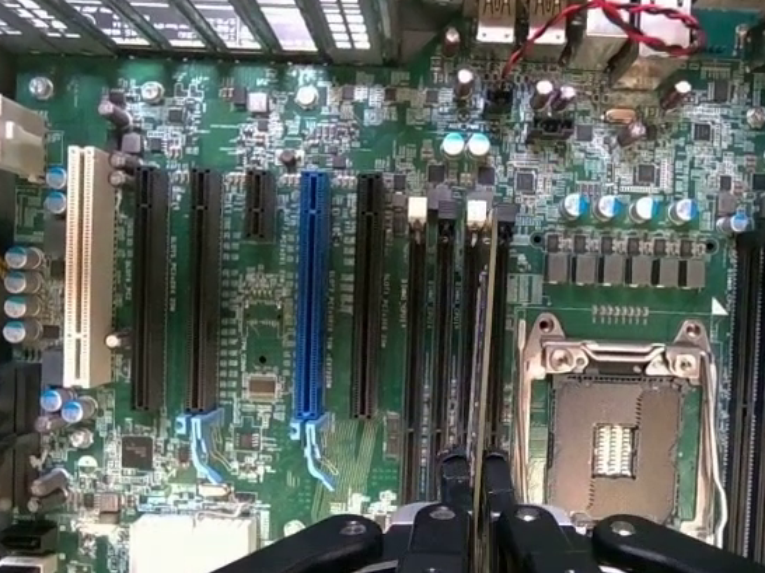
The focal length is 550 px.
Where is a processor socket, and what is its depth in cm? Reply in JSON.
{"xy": [612, 444], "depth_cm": 20.8}
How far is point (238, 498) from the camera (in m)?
0.210
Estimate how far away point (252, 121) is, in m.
0.207
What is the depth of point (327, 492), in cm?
21.0
